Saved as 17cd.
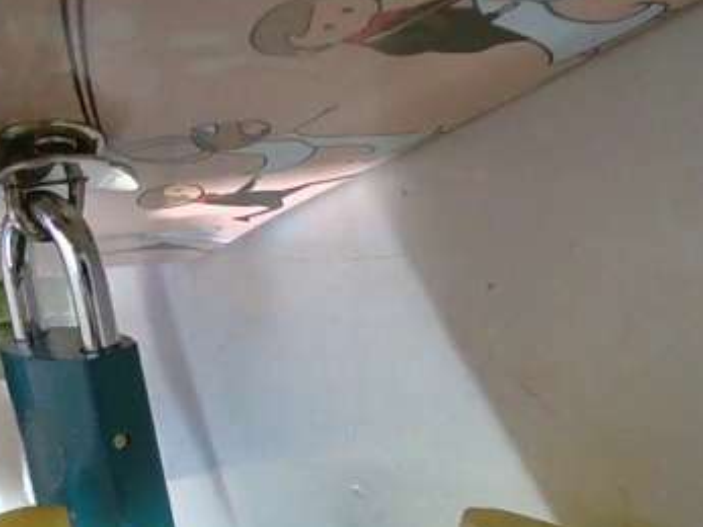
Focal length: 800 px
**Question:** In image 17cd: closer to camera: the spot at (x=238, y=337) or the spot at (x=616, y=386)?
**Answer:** spot at (x=616, y=386)

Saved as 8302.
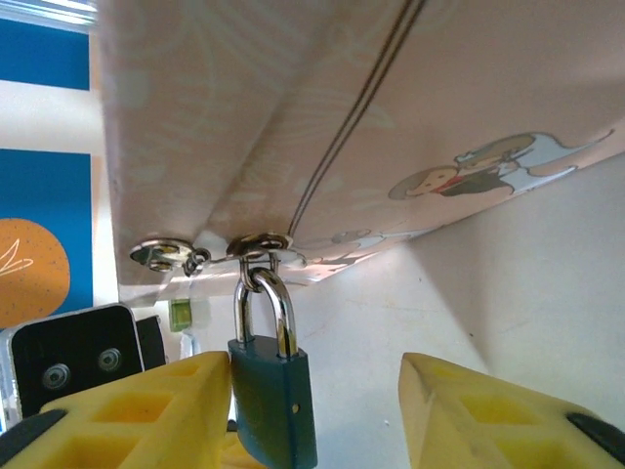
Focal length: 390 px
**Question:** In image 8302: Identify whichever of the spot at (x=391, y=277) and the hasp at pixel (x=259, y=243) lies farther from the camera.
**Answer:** spot at (x=391, y=277)

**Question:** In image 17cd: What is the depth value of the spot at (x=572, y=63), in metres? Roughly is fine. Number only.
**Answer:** 0.09

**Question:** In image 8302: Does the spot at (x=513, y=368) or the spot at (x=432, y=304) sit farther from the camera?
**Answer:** spot at (x=432, y=304)

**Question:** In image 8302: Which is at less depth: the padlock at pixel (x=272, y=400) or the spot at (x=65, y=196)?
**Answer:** padlock at pixel (x=272, y=400)

